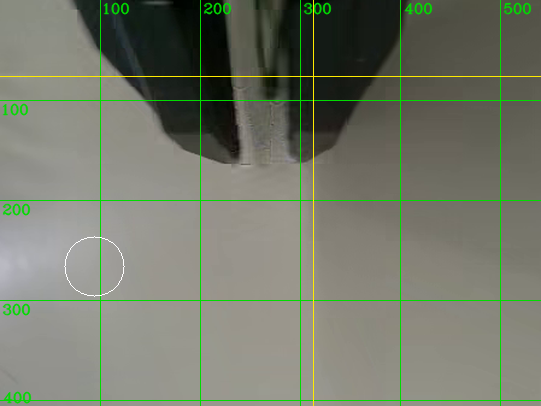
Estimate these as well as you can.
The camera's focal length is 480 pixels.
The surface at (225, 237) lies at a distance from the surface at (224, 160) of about 0.042 m.
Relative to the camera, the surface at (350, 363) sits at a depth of 0.120 m.
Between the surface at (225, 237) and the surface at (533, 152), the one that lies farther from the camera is the surface at (225, 237).
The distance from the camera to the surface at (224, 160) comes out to 0.093 m.
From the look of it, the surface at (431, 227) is 0.093 m from the camera.
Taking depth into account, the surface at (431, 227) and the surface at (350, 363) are 0.046 m apart.
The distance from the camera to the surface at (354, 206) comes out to 0.104 m.
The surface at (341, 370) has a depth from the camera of 0.122 m.
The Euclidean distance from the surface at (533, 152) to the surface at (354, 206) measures 0.039 m.
